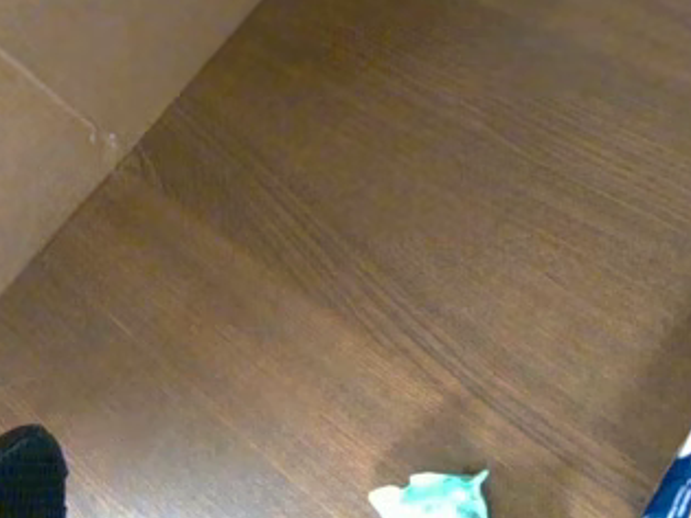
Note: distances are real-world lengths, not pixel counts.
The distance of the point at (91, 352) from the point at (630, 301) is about 394 mm.
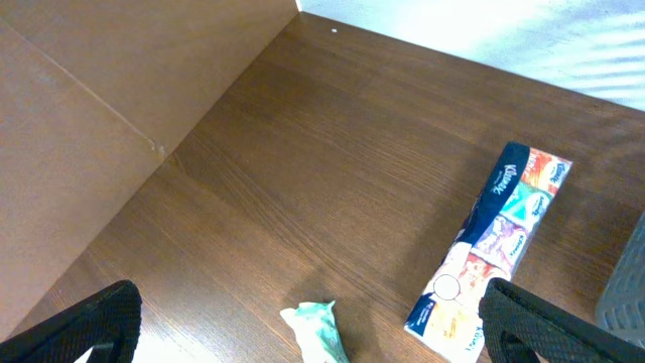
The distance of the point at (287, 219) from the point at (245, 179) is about 109 mm.
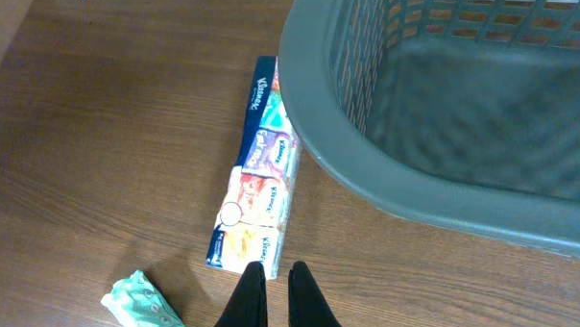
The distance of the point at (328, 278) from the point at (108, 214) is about 314 mm.
